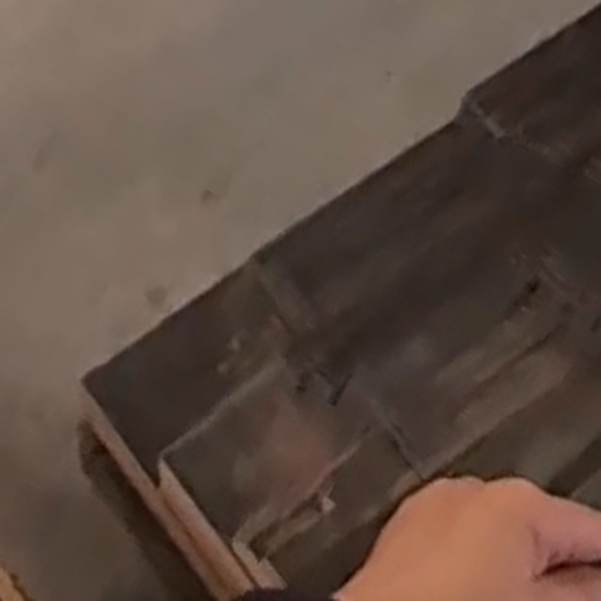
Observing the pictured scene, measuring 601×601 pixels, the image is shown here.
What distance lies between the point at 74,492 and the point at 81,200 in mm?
274

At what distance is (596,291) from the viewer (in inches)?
23.34

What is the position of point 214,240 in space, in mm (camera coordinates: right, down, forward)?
(-79, -55, 1106)

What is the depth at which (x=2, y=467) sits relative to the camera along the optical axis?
1.004 metres

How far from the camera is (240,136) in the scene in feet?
3.774

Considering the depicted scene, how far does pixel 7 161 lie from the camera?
1116 millimetres

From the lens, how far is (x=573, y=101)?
797 millimetres

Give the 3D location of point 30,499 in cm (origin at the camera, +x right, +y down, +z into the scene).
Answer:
(-22.1, 16.2, 99.3)

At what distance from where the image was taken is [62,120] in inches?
44.59

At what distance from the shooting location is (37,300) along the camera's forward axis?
1.070 m

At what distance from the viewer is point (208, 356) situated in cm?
77.2

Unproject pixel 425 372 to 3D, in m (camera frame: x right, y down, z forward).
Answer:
(0.060, 0.034, 0.608)

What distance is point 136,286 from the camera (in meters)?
1.078
